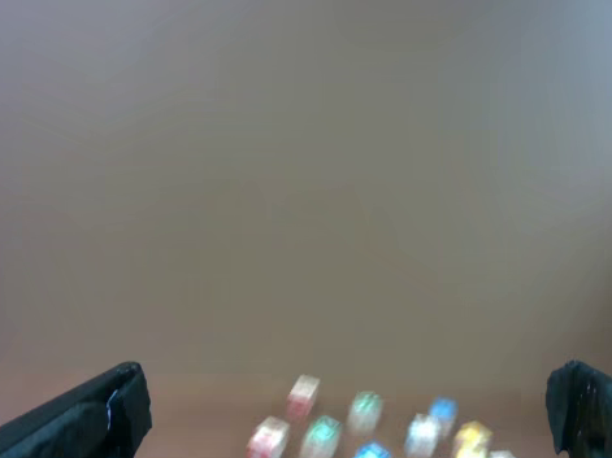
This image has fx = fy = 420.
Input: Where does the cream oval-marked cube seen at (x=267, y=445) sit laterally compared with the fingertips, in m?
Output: About 0.100 m left.
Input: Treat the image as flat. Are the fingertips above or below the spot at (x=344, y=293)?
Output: The fingertips appear below the spot at (x=344, y=293) in the image.
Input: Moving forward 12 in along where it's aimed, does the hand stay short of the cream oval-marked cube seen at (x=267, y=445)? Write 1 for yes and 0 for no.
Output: 0
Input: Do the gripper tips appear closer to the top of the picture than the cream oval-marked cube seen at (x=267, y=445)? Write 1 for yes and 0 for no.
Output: 1.
